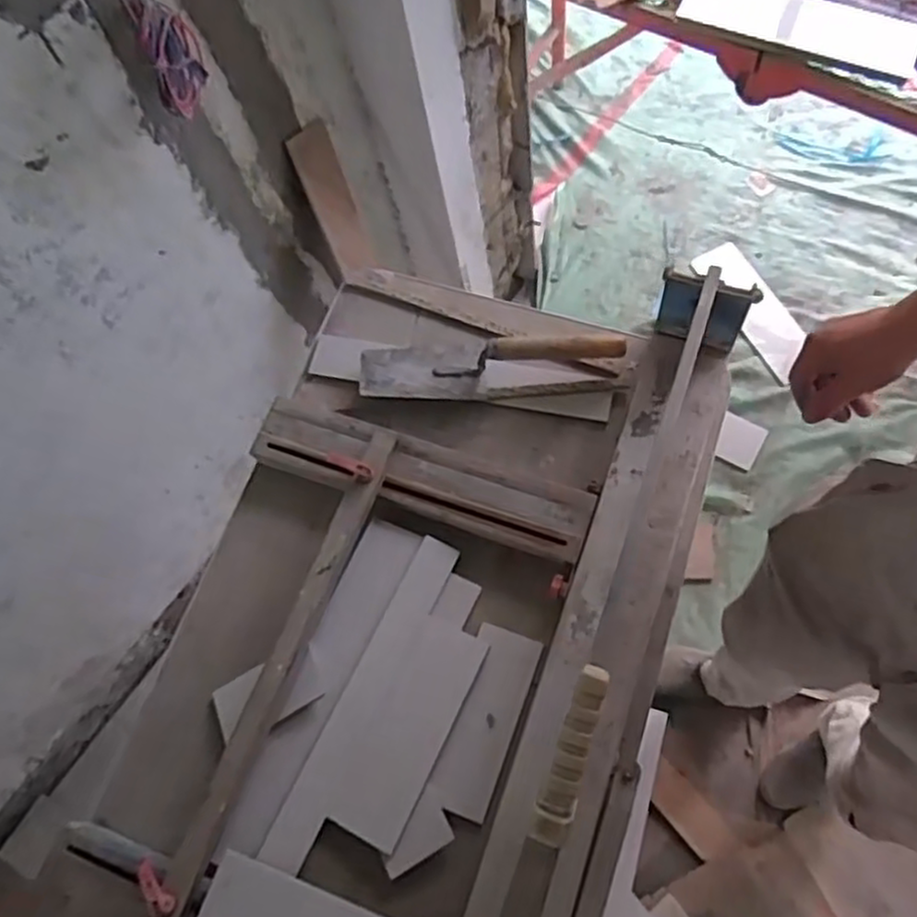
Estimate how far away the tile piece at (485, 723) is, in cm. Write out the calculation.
Edges: (512, 633), (452, 814)
Real size: about 20.7 cm
Size in pixels = sqrt((512 - 452)^2 + (814 - 633)^2) = 191 px
Focal length: about 730 px
Depth = focal length * real size / size in pixels = 730 * 20.7 / 191 = 79.1 cm
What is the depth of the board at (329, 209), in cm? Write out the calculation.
Edges: (301, 128), (358, 272)
Real size: about 25.3 cm
Size in pixels = sqrt((358 - 301)^2 + (272 - 128)^2) = 155 px
Depth = focal length * real size / size in pixels = 730 * 25.3 / 155 = 119.2 cm
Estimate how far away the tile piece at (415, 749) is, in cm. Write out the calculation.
Edges: (452, 628), (353, 835)
Real size: about 25.0 cm
Size in pixels = sqrt((452 - 353)^2 + (835 - 628)^2) = 229 px
Depth = focal length * real size / size in pixels = 730 * 25.0 / 229 = 79.7 cm
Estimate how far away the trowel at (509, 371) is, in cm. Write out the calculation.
Edges: (359, 380), (622, 358)
Real size: about 33.5 cm
Size in pixels = sqrt((622 - 359)^2 + (380 - 358)^2) = 264 px
Depth = focal length * real size / size in pixels = 730 * 33.5 / 264 = 92.6 cm
